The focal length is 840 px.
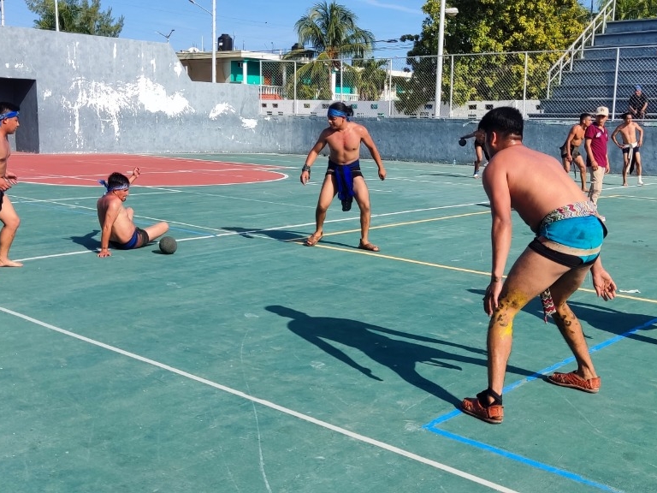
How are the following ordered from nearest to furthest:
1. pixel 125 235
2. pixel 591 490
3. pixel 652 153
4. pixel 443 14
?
pixel 591 490
pixel 125 235
pixel 652 153
pixel 443 14

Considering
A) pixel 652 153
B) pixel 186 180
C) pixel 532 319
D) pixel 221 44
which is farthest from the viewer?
pixel 221 44

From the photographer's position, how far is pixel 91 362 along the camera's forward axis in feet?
18.2

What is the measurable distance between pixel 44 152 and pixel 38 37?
13.2 feet

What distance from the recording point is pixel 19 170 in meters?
21.9

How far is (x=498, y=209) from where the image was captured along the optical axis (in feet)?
14.4

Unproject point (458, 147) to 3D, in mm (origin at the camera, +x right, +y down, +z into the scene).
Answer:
(4320, -3293, 28130)

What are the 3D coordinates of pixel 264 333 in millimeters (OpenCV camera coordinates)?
(-478, 651, 6335)

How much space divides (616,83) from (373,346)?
837 inches

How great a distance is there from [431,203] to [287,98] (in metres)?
20.3

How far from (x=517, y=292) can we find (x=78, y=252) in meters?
6.42

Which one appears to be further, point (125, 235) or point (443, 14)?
point (443, 14)

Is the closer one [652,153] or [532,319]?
[532,319]

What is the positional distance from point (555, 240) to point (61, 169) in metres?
20.3

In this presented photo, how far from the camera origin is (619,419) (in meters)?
4.68

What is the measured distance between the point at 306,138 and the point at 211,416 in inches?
1150

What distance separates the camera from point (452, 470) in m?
3.99

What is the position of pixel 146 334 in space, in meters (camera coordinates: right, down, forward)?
(-1.34, 0.65, 6.24)

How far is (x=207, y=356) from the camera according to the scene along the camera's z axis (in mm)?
5736

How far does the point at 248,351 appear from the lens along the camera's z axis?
5.88 m

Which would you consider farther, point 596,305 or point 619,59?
point 619,59

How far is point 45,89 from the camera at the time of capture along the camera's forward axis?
30.1 meters

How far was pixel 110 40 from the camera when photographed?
3158 cm
